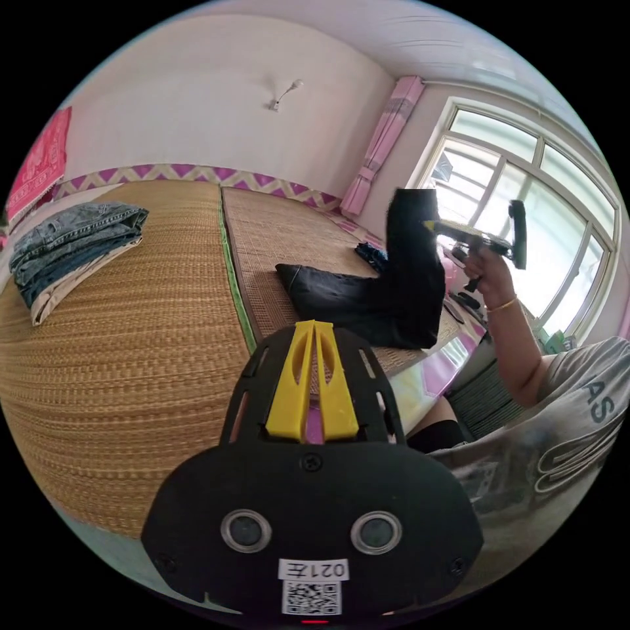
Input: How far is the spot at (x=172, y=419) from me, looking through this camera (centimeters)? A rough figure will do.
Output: 18 cm.
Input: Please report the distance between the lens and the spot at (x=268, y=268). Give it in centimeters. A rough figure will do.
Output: It's about 58 cm away.
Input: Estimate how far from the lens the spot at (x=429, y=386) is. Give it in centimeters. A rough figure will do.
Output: 45 cm or so.
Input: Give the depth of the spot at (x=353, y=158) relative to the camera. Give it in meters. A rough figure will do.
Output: 2.01 m from the camera.
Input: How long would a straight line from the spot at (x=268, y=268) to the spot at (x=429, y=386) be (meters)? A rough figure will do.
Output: approx 0.61 m
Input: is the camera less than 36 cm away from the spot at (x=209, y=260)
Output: No.
